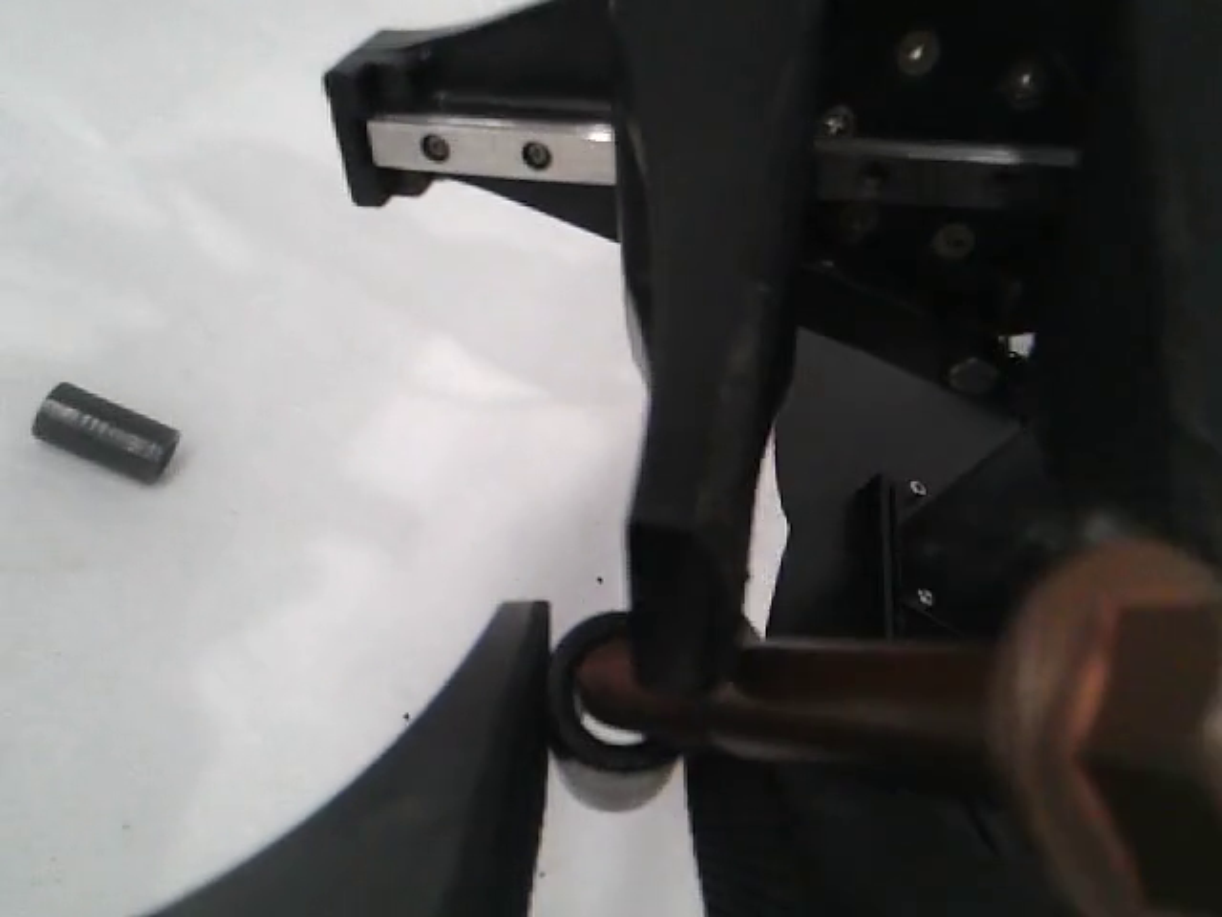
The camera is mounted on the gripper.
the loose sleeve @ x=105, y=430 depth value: 10.0in
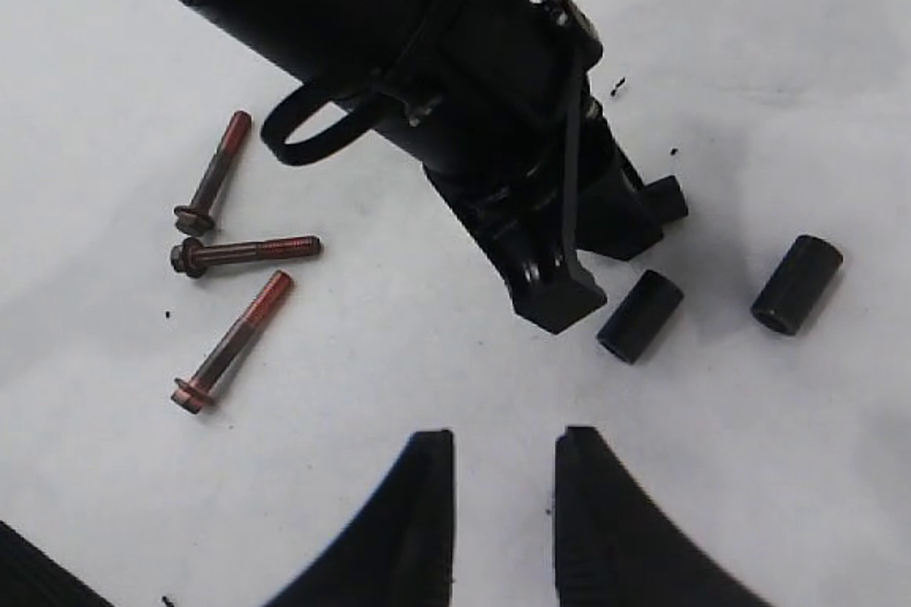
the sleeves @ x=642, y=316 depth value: 11.5in
